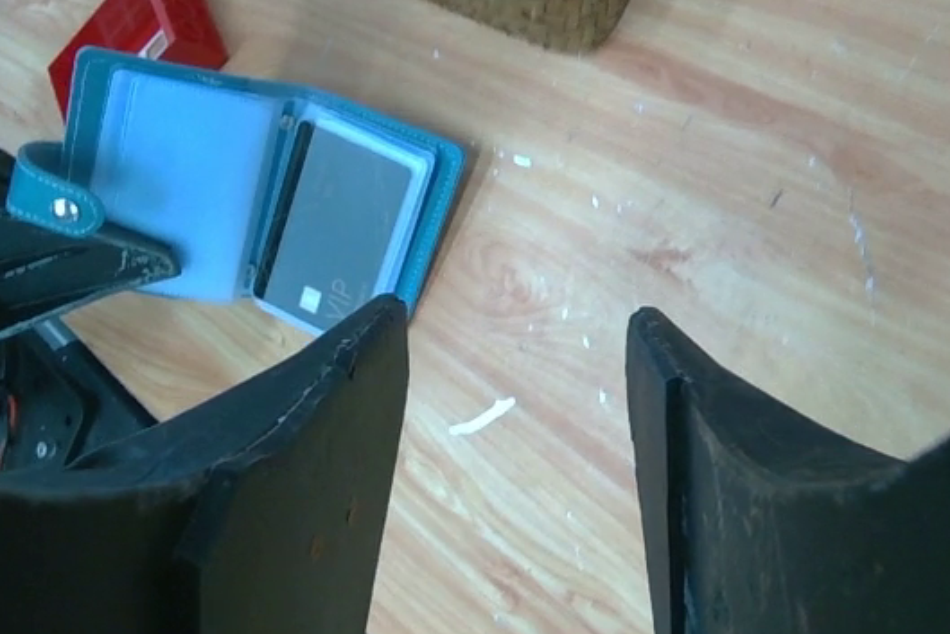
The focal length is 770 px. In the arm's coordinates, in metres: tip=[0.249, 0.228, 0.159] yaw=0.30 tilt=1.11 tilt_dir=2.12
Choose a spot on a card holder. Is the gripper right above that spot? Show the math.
Card holder: pixel (291, 189)
Where the gripper would land: (716, 334)
Gap right in the image ≈ -0.171 m
Gap up in the image ≈ 0.064 m
Image right, in the arm's axes = (cos(yaw), sin(yaw)) = (cos(0.30), sin(0.30)) = (0.955, 0.296)
Image up, in the arm's axes = (-sin(yaw), cos(yaw)) = (-0.296, 0.955)
Move = gap right · image right + gap up · image up = -0.171 · (0.955, 0.296) + 0.064 · (-0.296, 0.955) = (-0.182, 0.011) m
Target = tip + move = (0.249, 0.228) + (-0.182, 0.011) = (0.067, 0.239) m
Length of the move = √((-0.182)² + 0.011²) = 0.182 m
Lined up (within 0.02 m)? 0.182 ≥ 0.02, so no
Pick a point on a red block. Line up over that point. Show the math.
Red block: pixel (153, 20)
Where the gripper would land: (716, 334)
Gap right in the image ≈ -0.289 m
Gap up in the image ≈ 0.172 m
Image right, in the arm's axes = (cos(yaw), sin(yaw)) = (cos(0.30), sin(0.30)) = (0.955, 0.296)
Image up, in the arm's axes = (-sin(yaw), cos(yaw)) = (-0.296, 0.955)
Move = gap right · image right + gap up · image up = -0.289 · (0.955, 0.296) + 0.172 · (-0.296, 0.955) = (-0.327, 0.079) m
Target = tip + move = (0.249, 0.228) + (-0.327, 0.079) = (-0.078, 0.307) m
Length of the move = √((-0.327)² + 0.079²) = 0.336 m
Lined up before the move (within 0.02 m)? 0.336 ≥ 0.02, so no
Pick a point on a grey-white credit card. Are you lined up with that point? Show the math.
Grey-white credit card: pixel (343, 227)
Where the gripper would land: (716, 334)
Gap right in the image ≈ -0.151 m
Gap up in the image ≈ 0.049 m
Image right, in the arm's axes = (cos(yaw), sin(yaw)) = (cos(0.30), sin(0.30)) = (0.955, 0.296)
Image up, in the arm's axes = (-sin(yaw), cos(yaw)) = (-0.296, 0.955)
Move = gap right · image right + gap up · image up = -0.151 · (0.955, 0.296) + 0.049 · (-0.296, 0.955) = (-0.159, 0.002) m
Target = tip + move = (0.249, 0.228) + (-0.159, 0.002) = (0.090, 0.230) m
Length of the move = √((-0.159)² + 0.002²) = 0.159 m
Lined up (within 0.02 m)? 0.159 ≥ 0.02, so no
